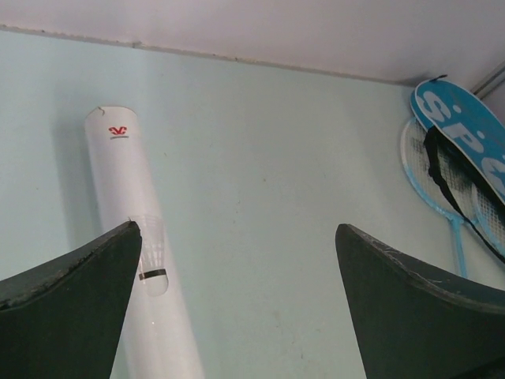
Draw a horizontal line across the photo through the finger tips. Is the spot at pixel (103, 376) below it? yes
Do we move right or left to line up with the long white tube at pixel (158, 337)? left
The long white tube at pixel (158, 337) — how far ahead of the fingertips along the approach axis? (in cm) 0.8cm
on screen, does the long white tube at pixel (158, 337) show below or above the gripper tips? below
